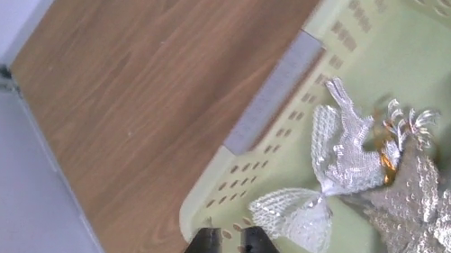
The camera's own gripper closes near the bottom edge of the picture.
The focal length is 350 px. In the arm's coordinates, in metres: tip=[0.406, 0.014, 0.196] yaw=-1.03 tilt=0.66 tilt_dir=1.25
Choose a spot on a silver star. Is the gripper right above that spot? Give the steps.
Silver star: pixel (426, 230)
Spot straight below the gripper: (340, 178)
Offset right in the picture: about 0.051 m
Offset up in the picture: about -0.031 m
Picture right, in the arm's axes = (cos(yaw), sin(yaw)) = (cos(-1.03), sin(-1.03)) = (0.515, -0.857)
Picture up, in the arm's axes = (-sin(yaw), cos(yaw)) = (0.857, 0.515)
Move = offset right * picture right + offset up * picture up = 0.051 * (0.515, -0.857) + (-0.031) * (0.857, 0.515) = (0.000, -0.060) m
New position = tip + move = (0.406, 0.014) + (0.000, -0.060) = (0.406, -0.046) m
Length of the move = sqrt(0.000^2 + (-0.060)^2) = 0.060 m
Lined up (within 0.02 m)? 0.060 >= 0.02, so no
